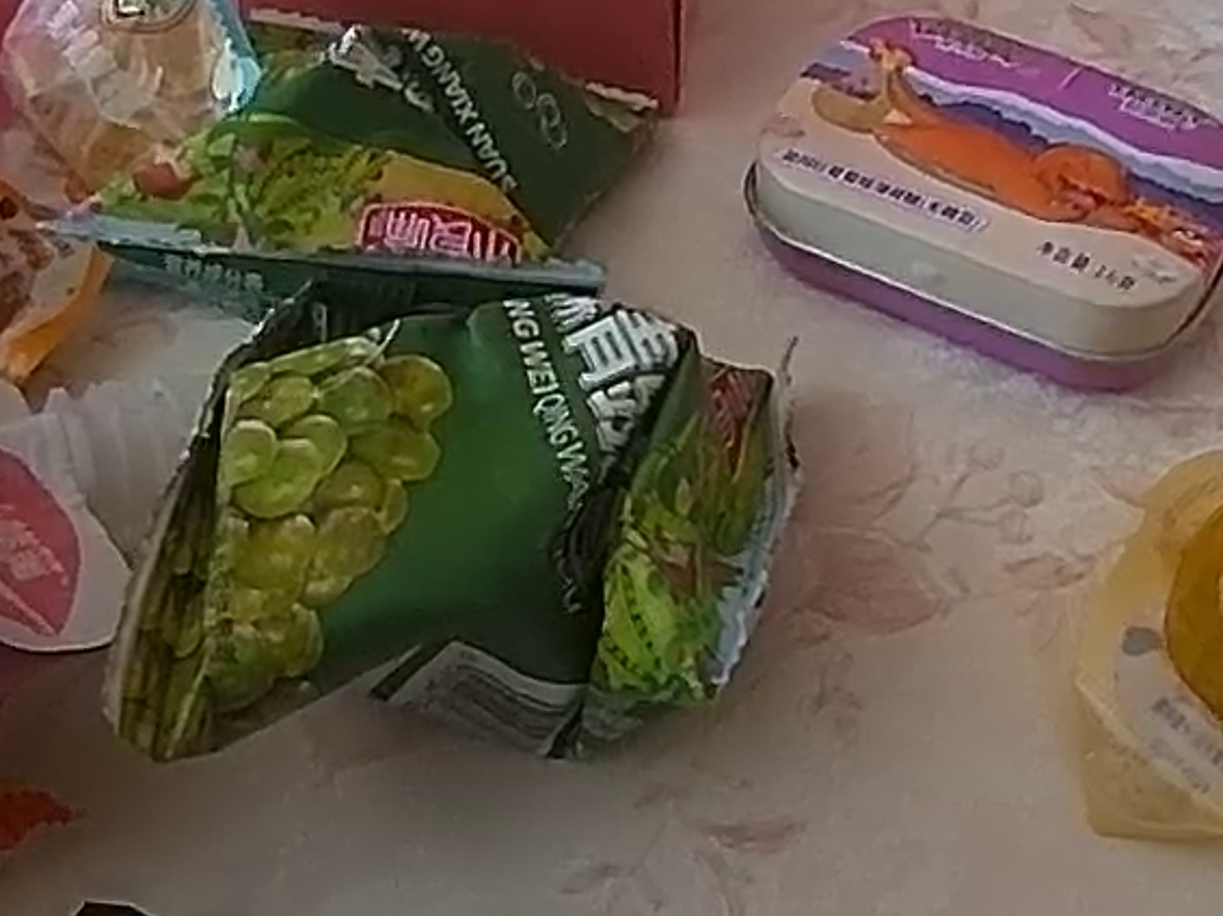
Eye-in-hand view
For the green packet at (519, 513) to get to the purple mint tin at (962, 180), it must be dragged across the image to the right.
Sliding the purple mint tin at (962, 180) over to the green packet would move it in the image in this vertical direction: down.
